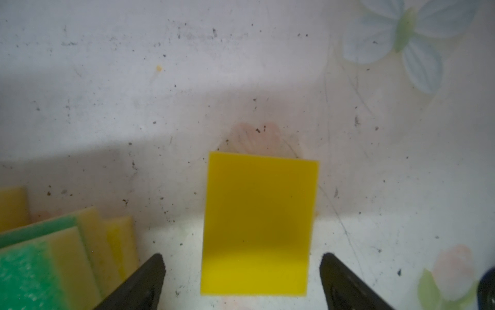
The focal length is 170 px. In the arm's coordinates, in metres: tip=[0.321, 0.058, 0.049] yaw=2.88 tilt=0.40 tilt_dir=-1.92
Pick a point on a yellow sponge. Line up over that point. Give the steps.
Yellow sponge: pixel (121, 238)
Going straight down, the gripper lands at: (242, 226)
Offset right in the picture ≈ -0.084 m
Offset up in the picture ≈ -0.001 m
Picture right, in the arm's axes = (cos(yaw), sin(yaw)) = (cos(2.88), sin(2.88)) = (-0.966, 0.259)
Picture up, in the arm's axes = (-sin(yaw), cos(yaw)) = (-0.259, -0.966)
Move = offset right × picture right + offset up × picture up = -0.084 × (-0.966, 0.259) + (-0.001) × (-0.259, -0.966) = (0.081, -0.021) m
Goal = tip + move = (0.321, 0.058) + (0.081, -0.021) = (0.402, 0.037) m
Distance to move = √(0.081² + (-0.021)²) = 0.084 m
Already lined up (within 0.02 m)? 0.084 ≥ 0.02, so no
